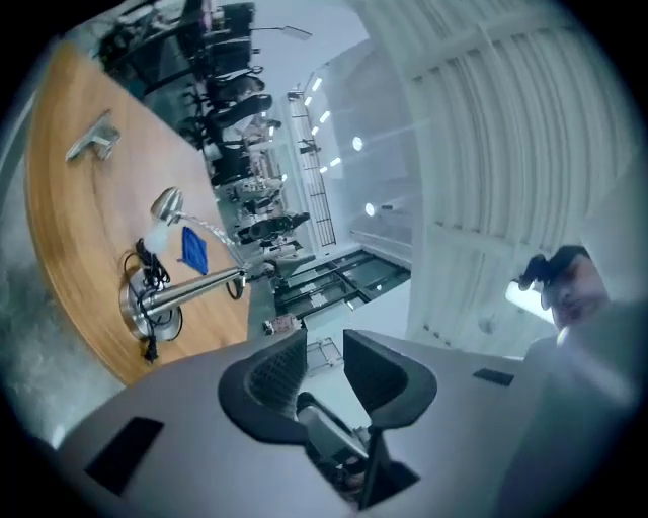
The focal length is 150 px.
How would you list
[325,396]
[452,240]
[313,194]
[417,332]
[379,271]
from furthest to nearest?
[313,194] > [379,271] > [417,332] > [325,396] > [452,240]

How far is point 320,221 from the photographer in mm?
6253

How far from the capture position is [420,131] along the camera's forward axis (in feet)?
3.853

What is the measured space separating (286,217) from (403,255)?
3813mm

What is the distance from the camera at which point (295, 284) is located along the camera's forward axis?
504.3cm

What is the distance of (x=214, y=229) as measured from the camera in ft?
2.374

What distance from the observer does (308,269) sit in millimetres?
5745

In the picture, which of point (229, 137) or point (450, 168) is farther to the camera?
point (229, 137)

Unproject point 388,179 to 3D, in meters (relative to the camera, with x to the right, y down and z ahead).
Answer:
(1.904, -2.322, 4.058)

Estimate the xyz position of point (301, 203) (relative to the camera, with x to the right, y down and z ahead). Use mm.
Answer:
(-929, -2175, 5945)

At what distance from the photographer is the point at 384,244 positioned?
5.205 m

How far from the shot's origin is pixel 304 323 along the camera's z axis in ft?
11.795

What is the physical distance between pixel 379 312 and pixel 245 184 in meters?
4.239

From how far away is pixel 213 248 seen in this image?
65.4 cm

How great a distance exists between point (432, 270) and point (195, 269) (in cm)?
242.1

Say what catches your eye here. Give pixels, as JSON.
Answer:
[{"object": "lamp", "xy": [192, 288]}]

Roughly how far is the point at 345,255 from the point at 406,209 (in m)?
2.884

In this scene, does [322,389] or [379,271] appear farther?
[379,271]
